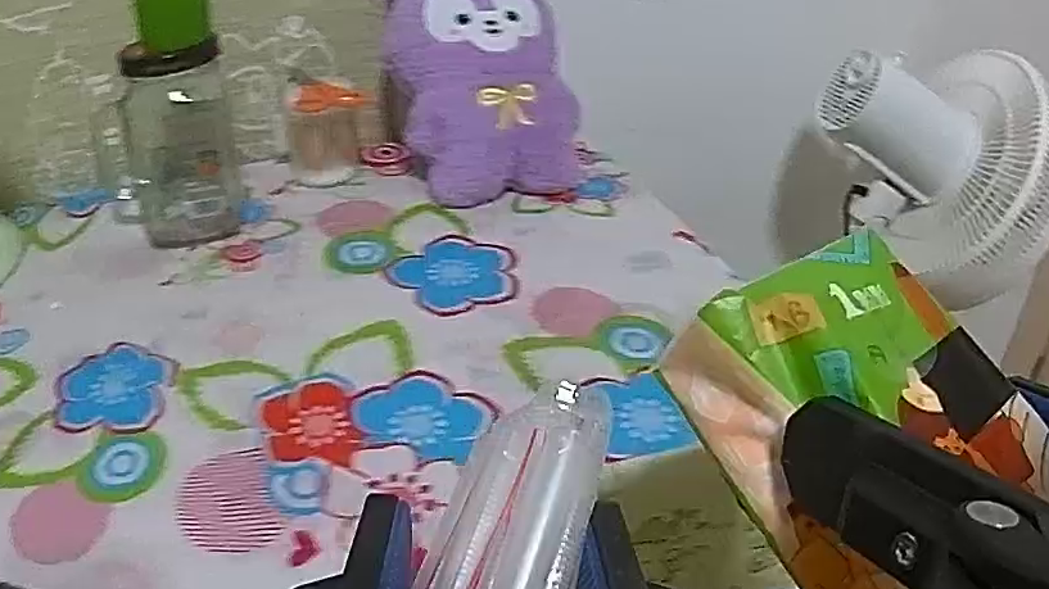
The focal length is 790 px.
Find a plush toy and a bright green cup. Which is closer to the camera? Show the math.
Plush toy: at (484, 75), depth ≈ 56.8 cm
Bright green cup: at (172, 10), depth ≈ 46.0 cm
Compare the depths: 46.0 < 56.8
Closer: bright green cup
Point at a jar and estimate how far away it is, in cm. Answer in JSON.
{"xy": [189, 152], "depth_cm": 50.4}
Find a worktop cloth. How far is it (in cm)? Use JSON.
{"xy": [221, 344], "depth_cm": 44.4}
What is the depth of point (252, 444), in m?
0.377
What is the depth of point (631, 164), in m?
0.803
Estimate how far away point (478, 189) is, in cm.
58.2
